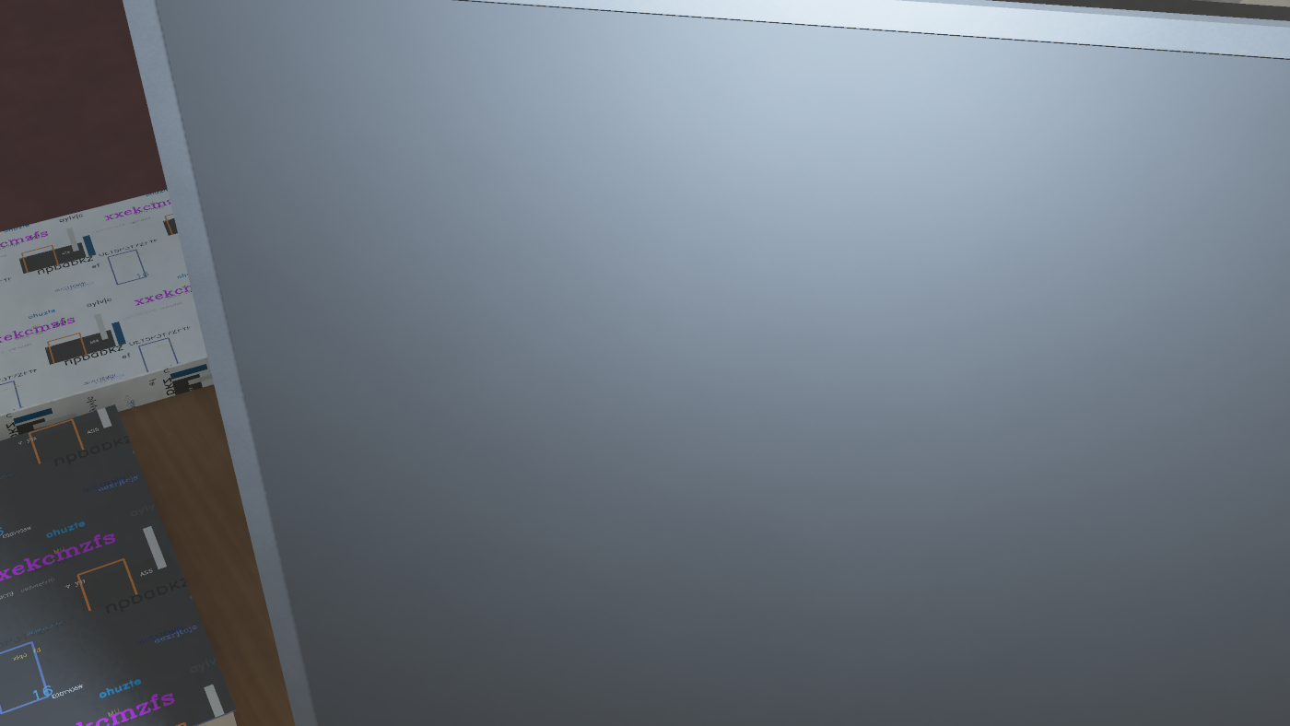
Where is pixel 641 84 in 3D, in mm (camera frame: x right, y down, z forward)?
(-1, -67, 439)

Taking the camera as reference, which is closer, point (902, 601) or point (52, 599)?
point (902, 601)

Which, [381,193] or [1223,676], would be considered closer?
[381,193]

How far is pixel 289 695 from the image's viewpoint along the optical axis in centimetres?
63.6

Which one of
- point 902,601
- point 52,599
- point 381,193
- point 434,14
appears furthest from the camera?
point 52,599

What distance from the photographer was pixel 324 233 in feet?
1.598

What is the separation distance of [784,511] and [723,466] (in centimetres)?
2.5

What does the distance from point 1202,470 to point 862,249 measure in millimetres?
118

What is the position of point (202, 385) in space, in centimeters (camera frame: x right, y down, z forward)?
(-25.0, 1.3, 103.1)

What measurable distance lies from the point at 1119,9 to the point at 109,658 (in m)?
0.609

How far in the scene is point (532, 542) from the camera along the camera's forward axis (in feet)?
1.838

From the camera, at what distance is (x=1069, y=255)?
1.493ft

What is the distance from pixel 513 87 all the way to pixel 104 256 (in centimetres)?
70.1

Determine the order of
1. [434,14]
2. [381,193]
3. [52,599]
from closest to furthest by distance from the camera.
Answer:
[434,14], [381,193], [52,599]

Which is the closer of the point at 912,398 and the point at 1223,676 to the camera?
the point at 912,398

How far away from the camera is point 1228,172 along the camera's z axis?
0.431m

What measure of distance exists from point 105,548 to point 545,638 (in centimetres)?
38.9

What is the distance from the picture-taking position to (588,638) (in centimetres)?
58.8

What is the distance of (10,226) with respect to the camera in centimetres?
210.7

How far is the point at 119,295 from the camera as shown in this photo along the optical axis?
1058mm

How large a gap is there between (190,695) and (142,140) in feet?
4.952

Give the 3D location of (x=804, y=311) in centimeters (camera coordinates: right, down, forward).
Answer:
(4.2, -1.3, 48.1)

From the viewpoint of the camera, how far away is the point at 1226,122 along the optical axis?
42.2cm
